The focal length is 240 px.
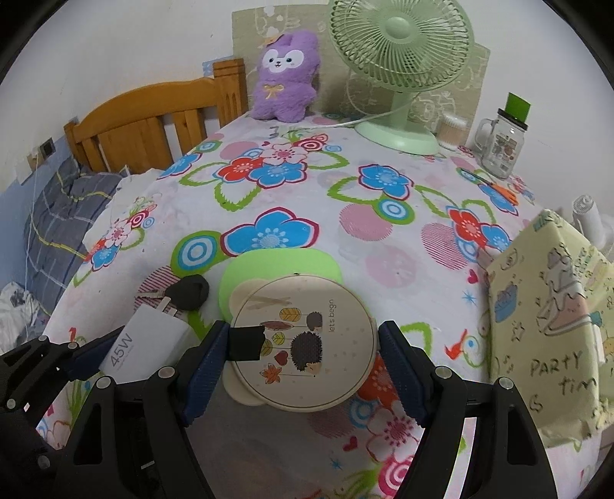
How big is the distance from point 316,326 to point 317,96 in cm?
54.2

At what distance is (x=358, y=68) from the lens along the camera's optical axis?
260 millimetres

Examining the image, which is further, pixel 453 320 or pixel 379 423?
pixel 453 320

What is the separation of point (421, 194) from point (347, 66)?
36.8 cm

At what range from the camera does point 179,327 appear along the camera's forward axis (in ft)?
0.380

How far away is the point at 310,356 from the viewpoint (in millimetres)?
104

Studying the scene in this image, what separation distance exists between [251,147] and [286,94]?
0.155m

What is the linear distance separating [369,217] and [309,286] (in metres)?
0.135

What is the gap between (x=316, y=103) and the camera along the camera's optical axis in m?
0.469

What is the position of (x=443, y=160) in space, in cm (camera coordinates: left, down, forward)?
(-25.2, -18.7, 34.8)

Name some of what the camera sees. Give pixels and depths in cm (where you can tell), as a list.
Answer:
- cotton-swab tub (453, 130): 36.1 cm
- purple plush (286, 76): 35.0 cm
- yellow gift box (556, 314)
- green fan (399, 76): 24.0 cm
- glass jar mug (500, 146)

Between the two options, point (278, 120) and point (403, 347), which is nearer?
point (403, 347)

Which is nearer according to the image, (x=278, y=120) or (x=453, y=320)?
(x=453, y=320)

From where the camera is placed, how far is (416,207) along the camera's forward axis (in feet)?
0.809

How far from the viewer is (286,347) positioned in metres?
0.107

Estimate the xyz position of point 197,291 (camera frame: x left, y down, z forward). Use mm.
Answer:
(81, 21, 166)

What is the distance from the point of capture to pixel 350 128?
402 millimetres

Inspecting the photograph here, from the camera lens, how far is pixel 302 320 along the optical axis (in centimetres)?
11.5
